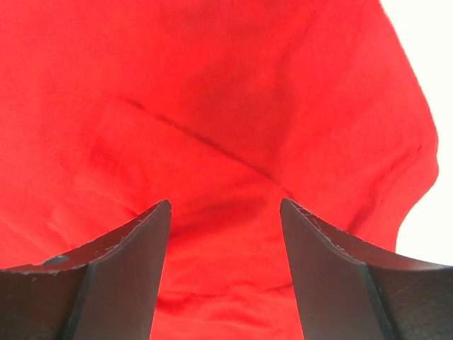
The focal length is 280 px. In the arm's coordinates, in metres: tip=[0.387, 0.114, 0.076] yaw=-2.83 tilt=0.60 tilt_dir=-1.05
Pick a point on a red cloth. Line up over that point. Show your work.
Red cloth: pixel (227, 108)
Spot straight below the gripper: (236, 176)
Offset right in the image ≈ -0.006 m
Offset up in the image ≈ 0.048 m
Image right, in the arm's axes = (cos(yaw), sin(yaw)) = (cos(-2.83), sin(-2.83)) = (-0.952, -0.307)
Image up, in the arm's axes = (-sin(yaw), cos(yaw)) = (0.307, -0.952)
Move = offset right × image right + offset up × image up = -0.006 × (-0.952, -0.307) + 0.048 × (0.307, -0.952) = (0.020, -0.044) m
New position = tip + move = (0.387, 0.114) + (0.020, -0.044) = (0.407, 0.070) m
Length of the move = √(0.020² + (-0.044)²) = 0.048 m
Already lined up (within 0.02 m)? 0.048 ≥ 0.02, so no
